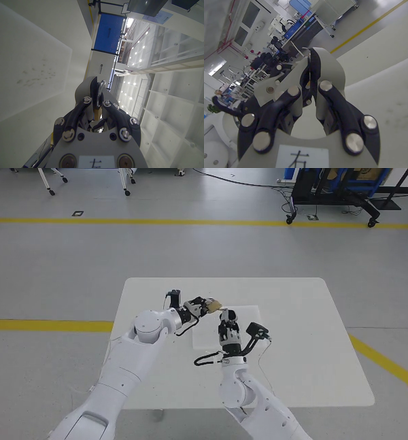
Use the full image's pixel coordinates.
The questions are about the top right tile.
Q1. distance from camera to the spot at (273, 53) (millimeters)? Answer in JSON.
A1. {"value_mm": 4691}

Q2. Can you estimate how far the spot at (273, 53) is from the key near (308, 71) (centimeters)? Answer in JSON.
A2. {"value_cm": 487.0}

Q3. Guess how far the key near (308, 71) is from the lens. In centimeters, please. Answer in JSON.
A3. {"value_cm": 11.6}

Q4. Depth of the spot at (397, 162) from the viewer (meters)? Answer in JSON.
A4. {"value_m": 0.206}

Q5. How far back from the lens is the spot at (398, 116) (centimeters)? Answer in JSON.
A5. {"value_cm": 23.3}

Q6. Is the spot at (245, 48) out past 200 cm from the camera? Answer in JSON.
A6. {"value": true}

